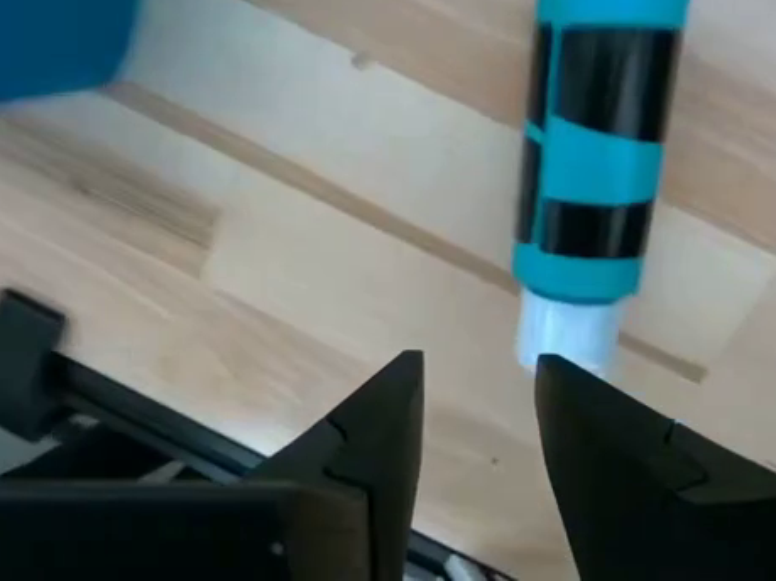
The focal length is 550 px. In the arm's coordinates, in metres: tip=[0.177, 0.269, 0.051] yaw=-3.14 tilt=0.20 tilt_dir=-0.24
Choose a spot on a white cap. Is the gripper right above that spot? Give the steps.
White cap: at (567, 328)
Spot straight below the gripper: (503, 280)
Offset right in the picture ~ 0.018 m
Offset up in the picture ~ -0.003 m
Picture right, in the arm's axes = (cos(yaw), sin(yaw)) = (cos(-3.14), sin(-3.14)) = (-1.000, -0.002)
Picture up, in the arm's axes = (-sin(yaw), cos(yaw)) = (0.002, -1.000)
Move = offset right * picture right + offset up * picture up = 0.018 * (-1.000, -0.002) + (-0.003) * (0.002, -1.000) = (-0.018, 0.003) m
Target = tip + move = (0.177, 0.269) + (-0.018, 0.003) = (0.159, 0.272) m
Length of the move = sqrt((-0.018)**2 + 0.003**2) = 0.018 m
Lined up (within 0.02 m)? 0.018 < 0.02, so yes
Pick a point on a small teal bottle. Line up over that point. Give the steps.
Small teal bottle: at (611, 14)
Spot straight below the gripper: (503, 280)
Offset right in the picture ~ 0.021 m
Offset up in the picture ~ 0.069 m
Picture right, in the arm's axes = (cos(yaw), sin(yaw)) = (cos(-3.14), sin(-3.14)) = (-1.000, -0.002)
Picture up, in the arm's axes = (-sin(yaw), cos(yaw)) = (0.002, -1.000)
Move = offset right * picture right + offset up * picture up = 0.021 * (-1.000, -0.002) + 0.069 * (0.002, -1.000) = (-0.021, -0.069) m
Target = tip + move = (0.177, 0.269) + (-0.021, -0.069) = (0.156, 0.200) m
Length of the move = sqrt((-0.021)**2 + (-0.069)**2) = 0.072 m
Lined up before the move (within 0.02 m)? 0.072 >= 0.02, so no
